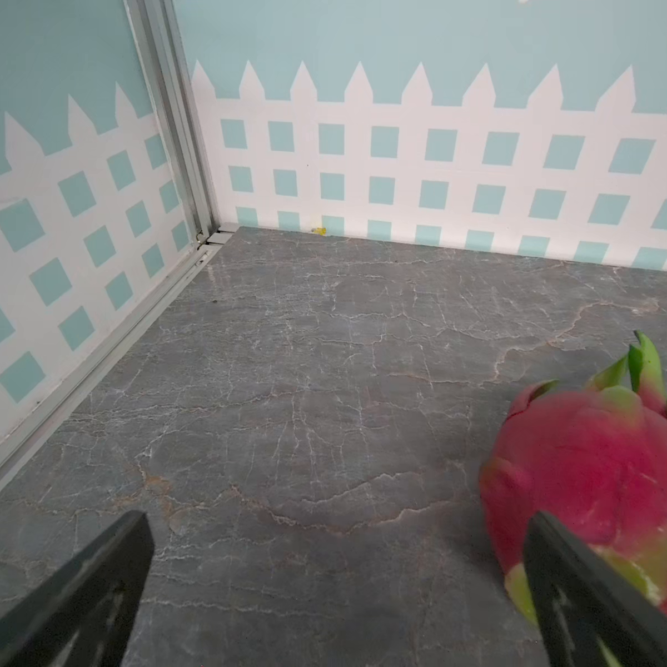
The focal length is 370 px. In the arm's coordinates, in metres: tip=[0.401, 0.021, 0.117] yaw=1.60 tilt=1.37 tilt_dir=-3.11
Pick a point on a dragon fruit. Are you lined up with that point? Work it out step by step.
Dragon fruit: pixel (592, 457)
Spot straight below the gripper: (335, 660)
Offset right in the picture: about 0.095 m
Offset up in the picture: about 0.035 m
Picture right, in the arm's axes = (cos(yaw), sin(yaw)) = (cos(1.60), sin(1.60)) = (-0.029, 1.000)
Picture up, in the arm's axes = (-sin(yaw), cos(yaw)) = (-1.000, -0.029)
Move = offset right * picture right + offset up * picture up = 0.095 * (-0.029, 1.000) + 0.035 * (-1.000, -0.029) = (-0.038, 0.094) m
Target = tip + move = (0.401, 0.021) + (-0.038, 0.094) = (0.363, 0.115) m
Distance to move = sqrt((-0.038)^2 + 0.094^2) = 0.101 m
Lined up (within 0.02 m)? 0.101 >= 0.02, so no
